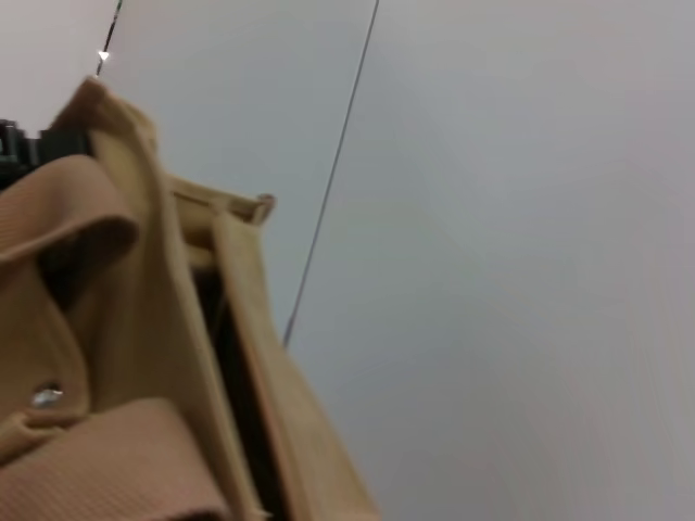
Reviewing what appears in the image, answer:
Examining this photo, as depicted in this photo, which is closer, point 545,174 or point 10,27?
point 545,174

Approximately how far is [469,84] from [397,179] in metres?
0.117

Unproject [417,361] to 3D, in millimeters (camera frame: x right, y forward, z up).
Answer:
(59, 620, -94)

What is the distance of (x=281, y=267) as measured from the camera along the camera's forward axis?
2.219 ft

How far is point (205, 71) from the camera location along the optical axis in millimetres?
789

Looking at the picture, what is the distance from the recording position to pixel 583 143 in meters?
0.607

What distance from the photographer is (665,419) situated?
1.823ft

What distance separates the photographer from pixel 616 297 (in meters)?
0.581

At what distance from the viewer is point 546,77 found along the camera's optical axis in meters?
0.629

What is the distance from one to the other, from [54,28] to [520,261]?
639 mm

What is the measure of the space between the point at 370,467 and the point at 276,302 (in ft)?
0.619

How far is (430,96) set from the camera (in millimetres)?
661

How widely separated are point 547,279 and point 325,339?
0.220 m

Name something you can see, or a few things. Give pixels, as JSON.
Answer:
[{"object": "silver snap", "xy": [47, 396]}, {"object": "bag", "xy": [131, 359]}]

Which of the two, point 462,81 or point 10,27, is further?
point 10,27

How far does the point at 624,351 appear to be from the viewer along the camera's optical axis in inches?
22.51

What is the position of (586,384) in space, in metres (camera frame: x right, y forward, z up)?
(0.201, 0.575, -0.107)
